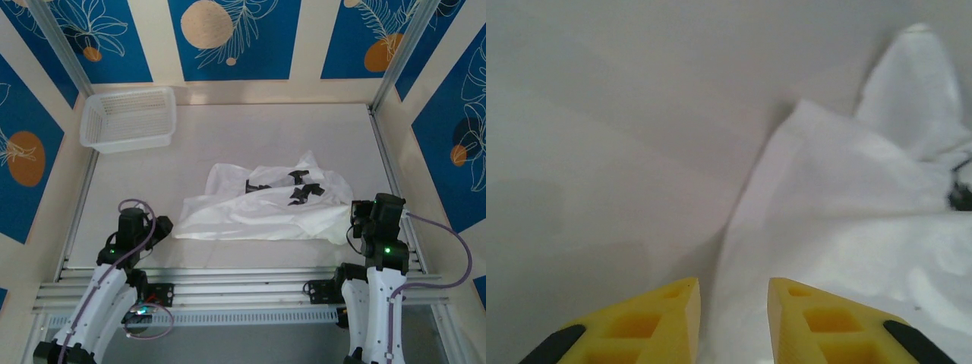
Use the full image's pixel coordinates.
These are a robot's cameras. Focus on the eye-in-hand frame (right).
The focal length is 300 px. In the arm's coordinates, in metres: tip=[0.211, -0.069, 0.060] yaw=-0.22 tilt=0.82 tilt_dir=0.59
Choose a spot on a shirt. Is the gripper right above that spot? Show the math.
Shirt: pixel (850, 228)
Going straight down, the gripper lands at: (673, 271)
Error right in the image ≈ 0.111 m
Error up in the image ≈ 0.014 m
Image right, in the arm's axes = (cos(yaw), sin(yaw)) = (cos(-0.22), sin(-0.22)) = (0.976, -0.218)
Image up, in the arm's axes = (-sin(yaw), cos(yaw)) = (0.218, 0.976)
Move = error right * image right + error up * image up = 0.111 * (0.976, -0.218) + 0.014 * (0.218, 0.976) = (0.111, -0.011) m
Goal = tip + move = (0.211, -0.069) + (0.111, -0.011) = (0.322, -0.080) m
Distance to move = sqrt(0.111^2 + (-0.011)^2) = 0.112 m
Lined up (within 0.02 m)? 0.112 >= 0.02, so no
